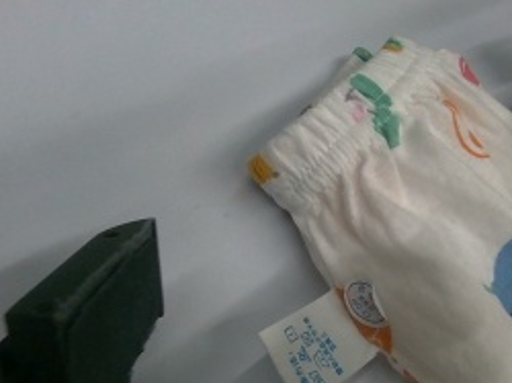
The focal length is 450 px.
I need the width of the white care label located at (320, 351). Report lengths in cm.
2.3 centimeters

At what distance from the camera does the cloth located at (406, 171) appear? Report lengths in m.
0.131 meters

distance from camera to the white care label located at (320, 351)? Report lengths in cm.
11.5 centimeters

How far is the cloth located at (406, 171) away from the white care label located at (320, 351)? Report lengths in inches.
2.2 inches

